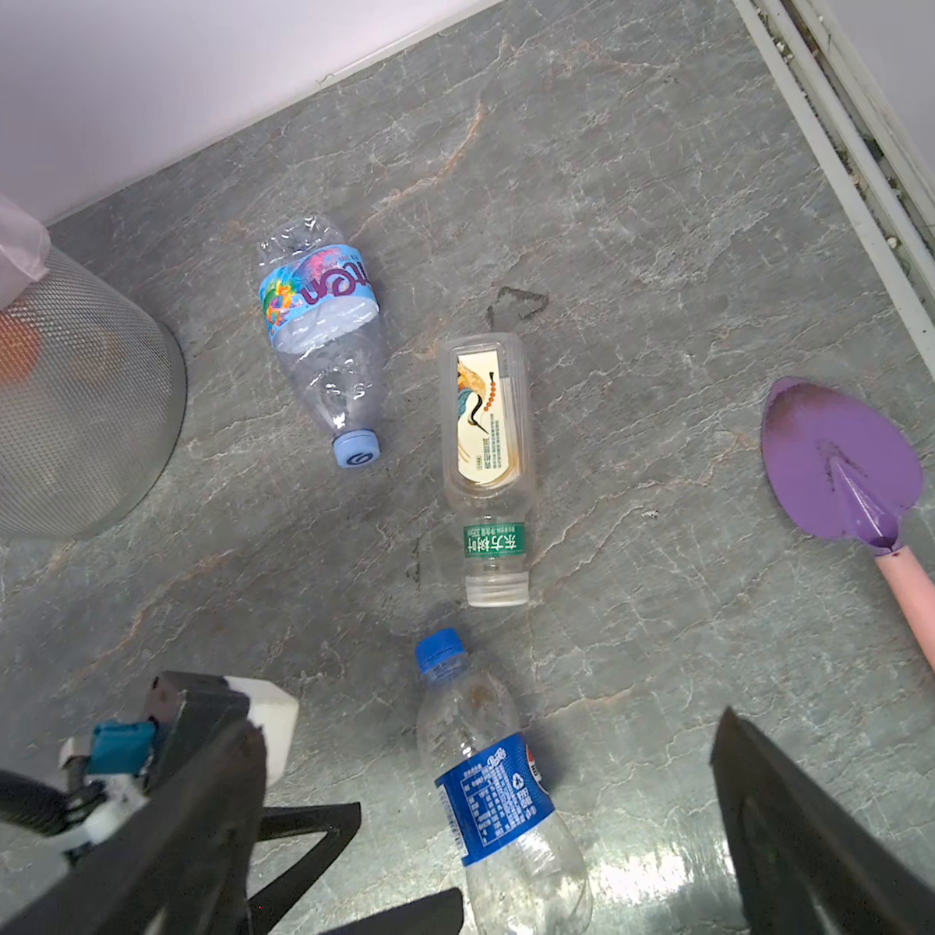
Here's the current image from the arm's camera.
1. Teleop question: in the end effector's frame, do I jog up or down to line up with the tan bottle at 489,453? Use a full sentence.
In the gripper frame, the vertical direction toward the tan bottle at 489,453 is down.
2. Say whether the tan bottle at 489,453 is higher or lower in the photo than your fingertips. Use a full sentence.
In the photo, the tan bottle at 489,453 appears higher than the fingertips.
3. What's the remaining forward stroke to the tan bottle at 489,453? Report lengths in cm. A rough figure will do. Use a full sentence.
Moving straight along its axis, the tool tip reaches the level of the tan bottle at 489,453 after 23 cm.
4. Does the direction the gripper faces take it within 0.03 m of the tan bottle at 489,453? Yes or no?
no
